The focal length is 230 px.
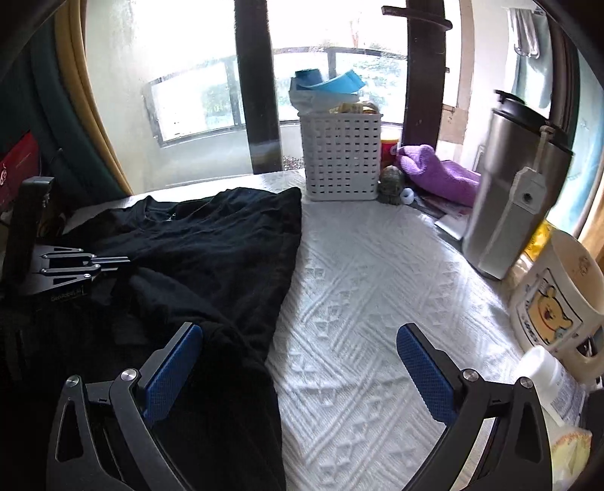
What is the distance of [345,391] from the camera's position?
5.30 inches

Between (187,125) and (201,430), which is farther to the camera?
(187,125)

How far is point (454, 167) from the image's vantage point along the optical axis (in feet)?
1.010

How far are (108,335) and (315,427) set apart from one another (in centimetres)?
20.1

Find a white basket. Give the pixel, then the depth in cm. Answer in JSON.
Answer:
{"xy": [342, 159], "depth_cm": 25.2}

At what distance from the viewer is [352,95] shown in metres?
0.190

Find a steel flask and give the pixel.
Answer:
[506, 196]

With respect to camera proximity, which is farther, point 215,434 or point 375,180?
point 375,180

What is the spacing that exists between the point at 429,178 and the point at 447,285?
136mm

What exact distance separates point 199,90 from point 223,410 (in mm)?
485

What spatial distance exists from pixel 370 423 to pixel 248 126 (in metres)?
0.472

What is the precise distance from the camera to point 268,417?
0.384ft

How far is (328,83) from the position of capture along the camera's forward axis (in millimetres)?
185

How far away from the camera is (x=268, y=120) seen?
1.239ft

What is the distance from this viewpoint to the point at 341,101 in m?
0.201

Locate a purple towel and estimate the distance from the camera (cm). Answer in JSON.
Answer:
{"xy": [438, 174], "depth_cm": 23.0}

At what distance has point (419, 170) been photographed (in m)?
0.245

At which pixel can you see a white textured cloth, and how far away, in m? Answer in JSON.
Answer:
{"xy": [370, 287], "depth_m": 0.193}

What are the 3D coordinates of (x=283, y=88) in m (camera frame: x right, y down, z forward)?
(-0.030, -0.306, 0.334)

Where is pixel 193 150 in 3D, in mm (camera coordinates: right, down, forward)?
(-227, -233, 421)

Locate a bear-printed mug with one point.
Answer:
(559, 306)

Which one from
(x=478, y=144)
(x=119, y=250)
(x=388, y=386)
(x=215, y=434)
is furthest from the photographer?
(x=478, y=144)
